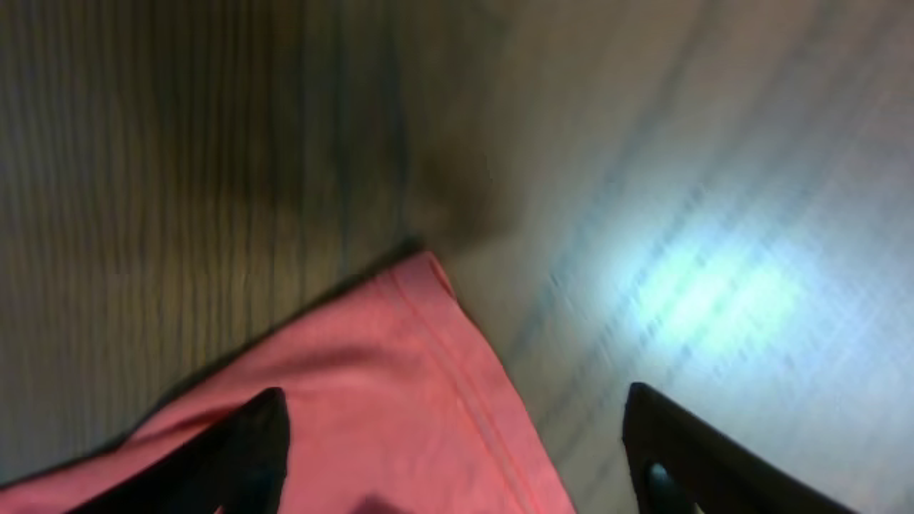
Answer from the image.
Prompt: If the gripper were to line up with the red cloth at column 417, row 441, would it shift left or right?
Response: Left.

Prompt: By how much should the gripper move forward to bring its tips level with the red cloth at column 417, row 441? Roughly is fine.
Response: 52 millimeters.

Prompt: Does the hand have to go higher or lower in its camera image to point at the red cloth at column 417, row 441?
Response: Down.

